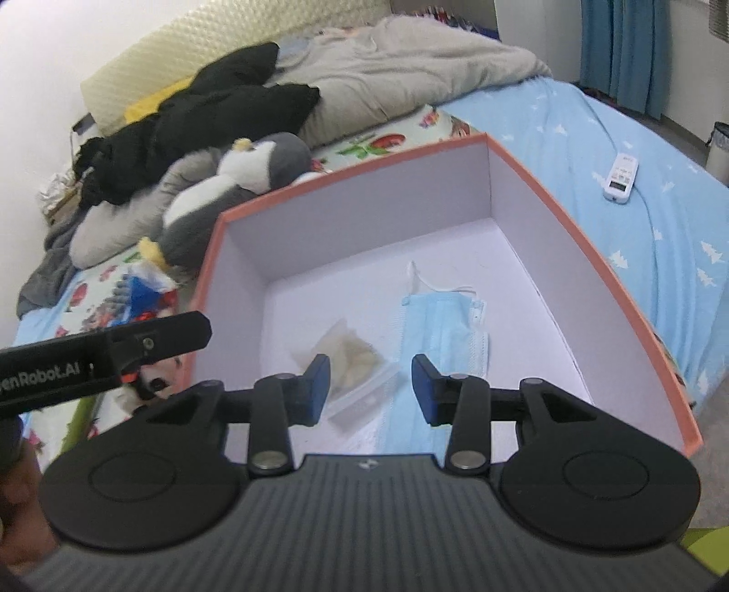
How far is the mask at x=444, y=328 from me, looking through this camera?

Roughly 31.4 centimetres from the viewpoint.

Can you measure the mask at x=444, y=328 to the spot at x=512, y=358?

Best guess: 7.1 centimetres.

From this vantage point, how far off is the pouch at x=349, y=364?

Looks like 29.9 centimetres.

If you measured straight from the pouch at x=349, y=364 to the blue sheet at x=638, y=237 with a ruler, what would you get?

Around 37.5 centimetres.

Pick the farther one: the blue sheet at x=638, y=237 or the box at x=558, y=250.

The blue sheet.

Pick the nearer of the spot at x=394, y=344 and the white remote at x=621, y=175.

The spot at x=394, y=344.

